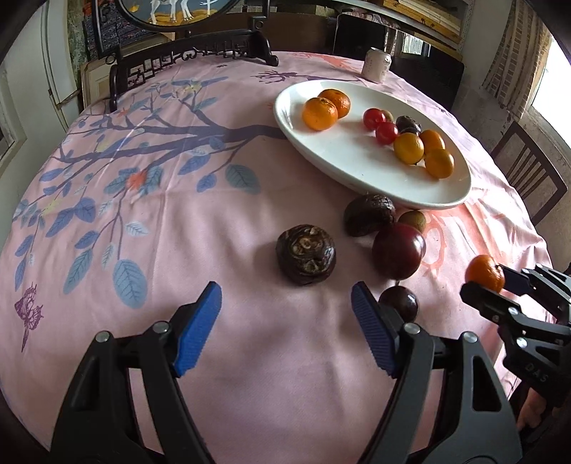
Query: If you guide a person facing the camera toward the red plum located at (398, 250) by clock directions, with 12 straight ahead, is it closer to 3 o'clock or 9 o'clock?
(A) 9 o'clock
(B) 3 o'clock
Result: A
Query: If someone at the camera is told to take the rightmost of the two, which do they pick, the dark wrinkled fruit located at (305, 254) or the red plum located at (398, 250)?
(A) the dark wrinkled fruit
(B) the red plum
Result: B
Query: Swiping on a touchscreen showing this image from the dark wrinkled fruit located at (305, 254) straight over to the small longan located at (413, 220), would the swipe go left or right?
(A) left
(B) right
Result: B
Query: Which half of the picture (left or right) would you mask so that the small longan located at (413, 220) disappears?
(A) left
(B) right
Result: B
